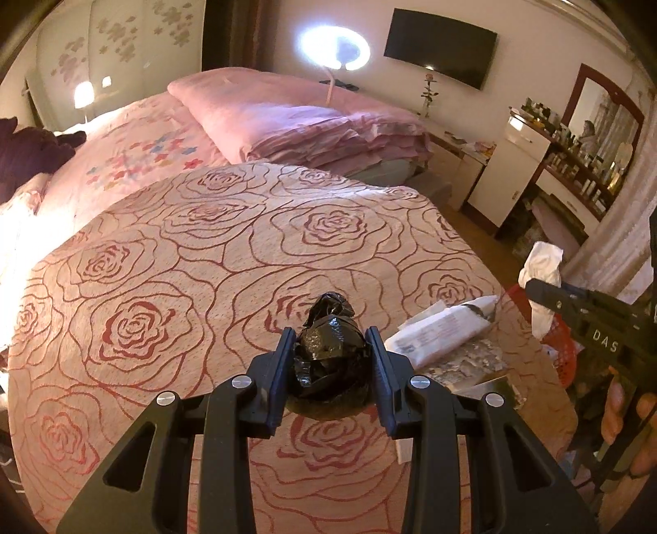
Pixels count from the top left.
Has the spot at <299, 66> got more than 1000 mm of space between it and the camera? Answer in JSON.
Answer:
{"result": true}
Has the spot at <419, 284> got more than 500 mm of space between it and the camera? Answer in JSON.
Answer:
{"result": false}
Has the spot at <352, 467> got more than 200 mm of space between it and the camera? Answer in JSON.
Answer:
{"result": false}
